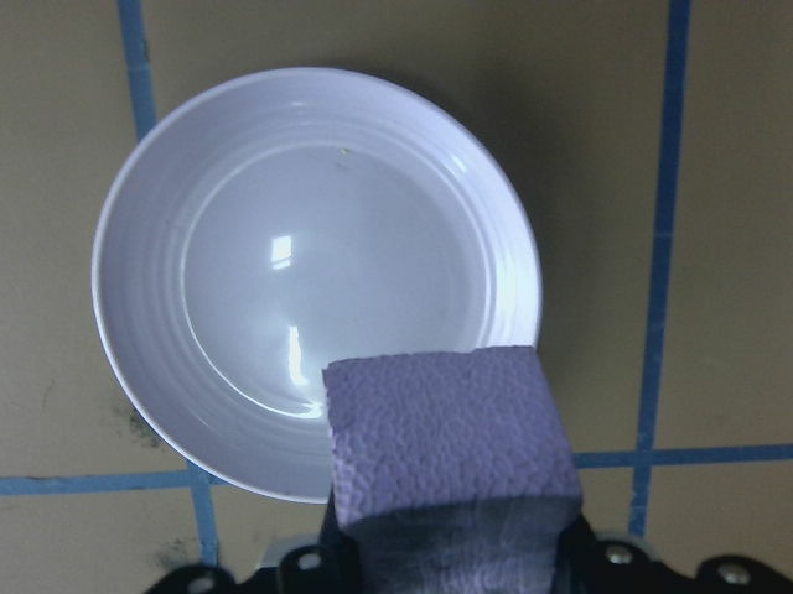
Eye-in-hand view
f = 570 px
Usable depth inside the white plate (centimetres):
2.2
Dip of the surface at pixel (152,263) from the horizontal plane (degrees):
30
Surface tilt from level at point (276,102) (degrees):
41
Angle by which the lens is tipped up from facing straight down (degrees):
15
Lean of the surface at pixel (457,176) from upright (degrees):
54
